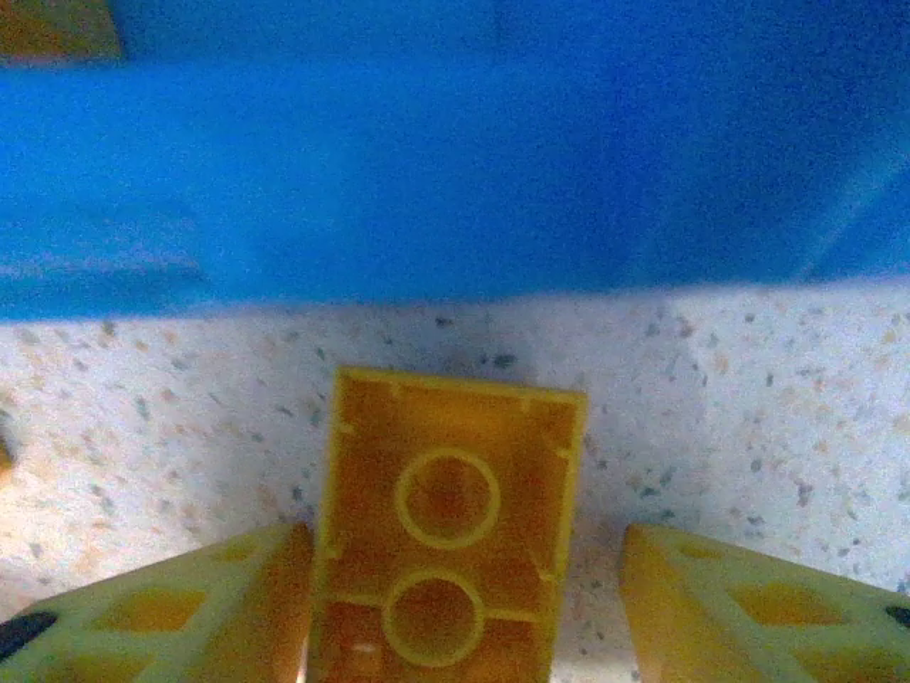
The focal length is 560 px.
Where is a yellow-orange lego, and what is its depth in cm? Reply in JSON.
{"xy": [450, 501], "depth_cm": 8.8}
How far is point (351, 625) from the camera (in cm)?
8.0
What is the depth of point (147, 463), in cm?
9.2
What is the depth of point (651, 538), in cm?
8.2
